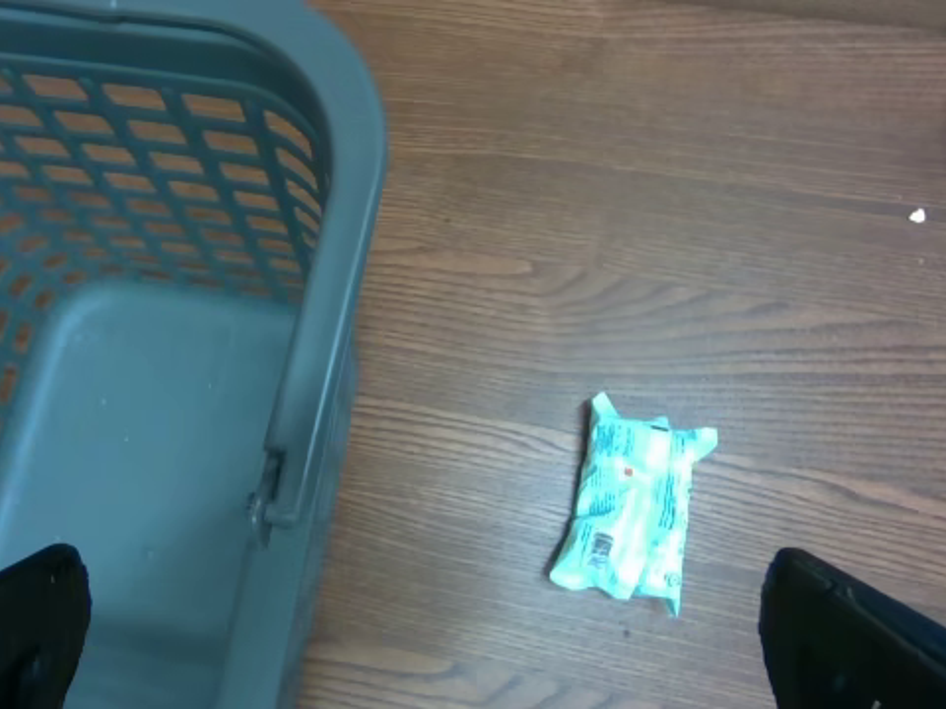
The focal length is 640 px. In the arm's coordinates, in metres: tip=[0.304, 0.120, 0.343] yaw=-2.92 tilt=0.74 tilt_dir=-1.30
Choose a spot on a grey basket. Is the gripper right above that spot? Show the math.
Grey basket: at (336, 296)
Where the gripper would land: (437, 550)
Gap right in the image ≈ -0.026 m
Gap up in the image ≈ 0.075 m
Image right, in the arm's axes = (cos(yaw), sin(yaw)) = (cos(-2.92), sin(-2.92)) = (-0.976, -0.220)
Image up, in the arm's axes = (-sin(yaw), cos(yaw)) = (0.220, -0.976)
Move = gap right · image right + gap up · image up = -0.026 · (-0.976, -0.220) + 0.075 · (0.220, -0.976) = (0.042, -0.067) m
New position = tip + move = (0.304, 0.120) + (0.042, -0.067) = (0.346, 0.053) m
Length of the move = √(0.042² + (-0.067)²) = 0.079 m
Lined up (within 0.02 m)? 0.079 ≥ 0.02, so no
